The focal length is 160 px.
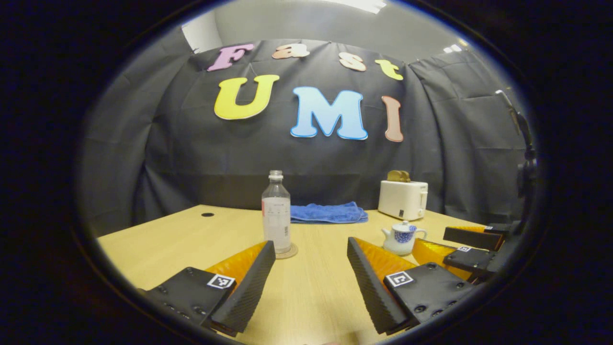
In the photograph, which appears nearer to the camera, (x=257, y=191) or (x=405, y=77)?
(x=257, y=191)

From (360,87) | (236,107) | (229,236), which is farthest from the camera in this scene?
(360,87)

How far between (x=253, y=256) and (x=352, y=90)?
3.034 ft

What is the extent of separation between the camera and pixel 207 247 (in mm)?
295

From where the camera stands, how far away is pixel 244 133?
2.185 ft

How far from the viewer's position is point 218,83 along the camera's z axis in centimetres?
64.2

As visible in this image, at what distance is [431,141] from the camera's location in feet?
2.59

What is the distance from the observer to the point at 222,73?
2.114 ft

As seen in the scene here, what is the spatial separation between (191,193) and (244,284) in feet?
2.74

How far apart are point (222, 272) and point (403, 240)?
33.2 cm

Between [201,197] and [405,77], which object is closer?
[201,197]

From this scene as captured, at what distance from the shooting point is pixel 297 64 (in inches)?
27.22

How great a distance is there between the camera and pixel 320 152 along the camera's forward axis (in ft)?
2.29

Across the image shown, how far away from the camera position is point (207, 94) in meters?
0.63

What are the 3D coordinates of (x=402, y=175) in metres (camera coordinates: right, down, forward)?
(0.426, 0.002, 0.581)

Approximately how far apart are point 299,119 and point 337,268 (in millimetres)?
676

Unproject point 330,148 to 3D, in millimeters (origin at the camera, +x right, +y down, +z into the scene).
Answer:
(113, -141, 702)

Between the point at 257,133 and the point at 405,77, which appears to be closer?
the point at 257,133

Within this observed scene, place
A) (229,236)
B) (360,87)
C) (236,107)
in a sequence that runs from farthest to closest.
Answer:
(360,87), (236,107), (229,236)

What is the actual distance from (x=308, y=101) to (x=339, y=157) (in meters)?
0.35

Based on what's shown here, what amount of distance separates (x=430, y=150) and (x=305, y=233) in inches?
39.74

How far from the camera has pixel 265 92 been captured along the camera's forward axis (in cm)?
67.2

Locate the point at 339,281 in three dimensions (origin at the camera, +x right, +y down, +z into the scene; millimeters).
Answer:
(59, 217, 207)
